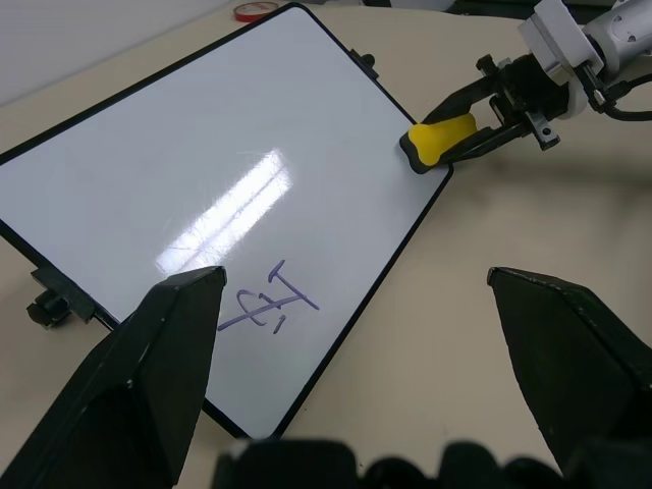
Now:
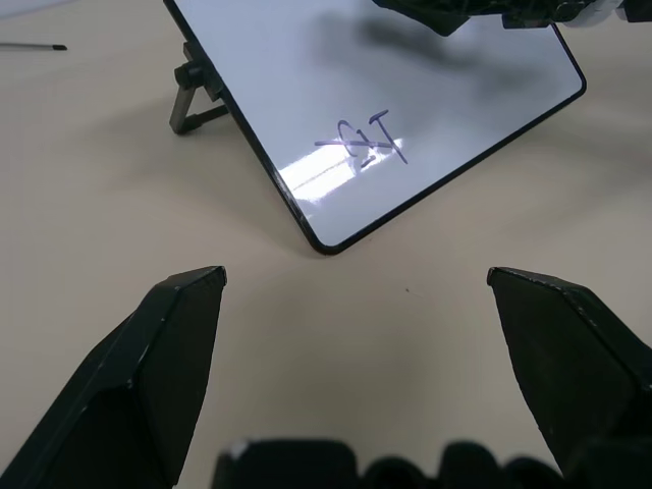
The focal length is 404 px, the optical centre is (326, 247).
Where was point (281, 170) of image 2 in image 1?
hidden
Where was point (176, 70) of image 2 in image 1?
[29, 308]
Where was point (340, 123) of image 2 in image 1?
[239, 294]
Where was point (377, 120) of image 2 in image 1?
[276, 275]
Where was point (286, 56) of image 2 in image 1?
[160, 242]
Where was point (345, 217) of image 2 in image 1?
[273, 398]
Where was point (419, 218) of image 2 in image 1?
[346, 362]
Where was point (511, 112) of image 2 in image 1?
[399, 212]
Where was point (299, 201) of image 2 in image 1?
[217, 403]
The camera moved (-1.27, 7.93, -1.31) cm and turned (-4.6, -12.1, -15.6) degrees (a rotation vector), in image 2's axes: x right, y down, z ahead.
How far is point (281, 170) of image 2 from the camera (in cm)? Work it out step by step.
Match in image 1: hidden, so can't triangulate
Estimated depth: about 23.5 cm
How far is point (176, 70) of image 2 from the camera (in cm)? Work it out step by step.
Match in image 1: (29, 308)
Lens distortion: small
Without the rotation = (29, 308) rotated by (4.6, 12.1, 15.6) degrees = (143, 209)
Shift in y = 209 - 70 = 139 px
Pixels from centre = 209 - 247 = -38 px
Depth = (focal length * move down - pixels from centre * move ahead) / shift = (404 * 7.93 - (-38) * (-1.31)) / 139 = (3203.72 - 49.78) / 139 = 3153.94 / 139 = 22.7 cm
